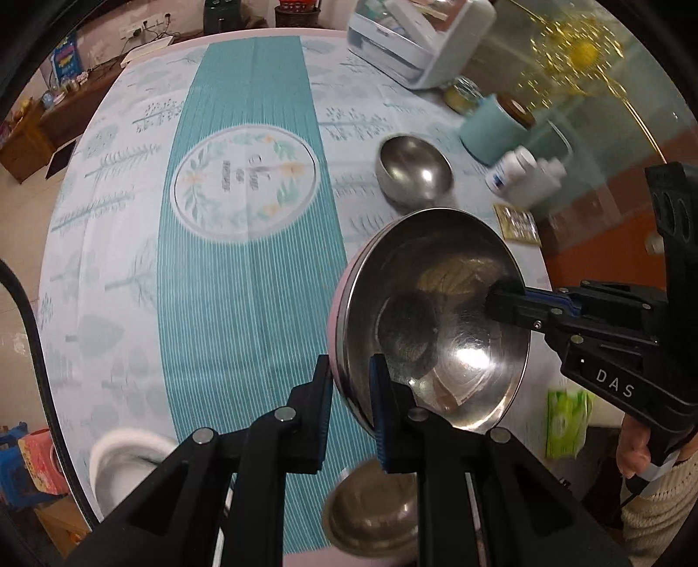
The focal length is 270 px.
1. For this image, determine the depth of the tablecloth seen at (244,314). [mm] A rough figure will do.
271
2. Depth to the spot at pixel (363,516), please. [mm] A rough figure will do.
238
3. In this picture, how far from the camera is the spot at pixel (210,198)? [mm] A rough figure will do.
290
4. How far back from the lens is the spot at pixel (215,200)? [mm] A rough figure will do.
291
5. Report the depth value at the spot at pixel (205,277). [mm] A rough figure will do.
269
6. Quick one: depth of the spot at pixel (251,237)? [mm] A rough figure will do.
292
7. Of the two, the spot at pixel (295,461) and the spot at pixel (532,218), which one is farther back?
spot at pixel (532,218)
